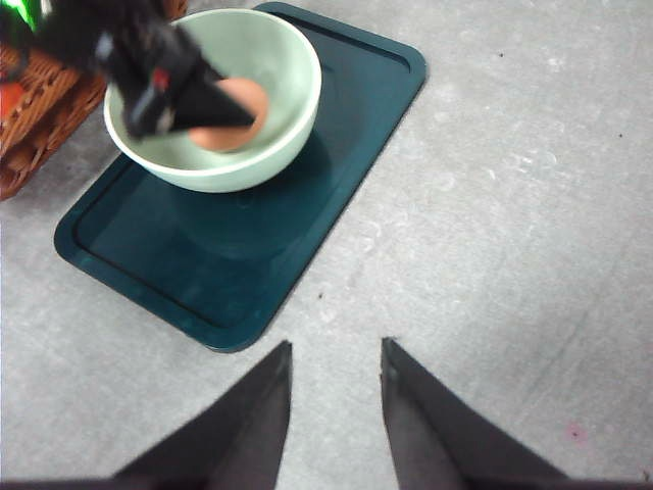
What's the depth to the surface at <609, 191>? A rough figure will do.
~306 mm
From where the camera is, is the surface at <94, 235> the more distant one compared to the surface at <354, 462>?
Yes
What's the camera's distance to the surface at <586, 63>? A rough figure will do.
~355 mm
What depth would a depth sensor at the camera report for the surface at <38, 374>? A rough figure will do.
~278 mm
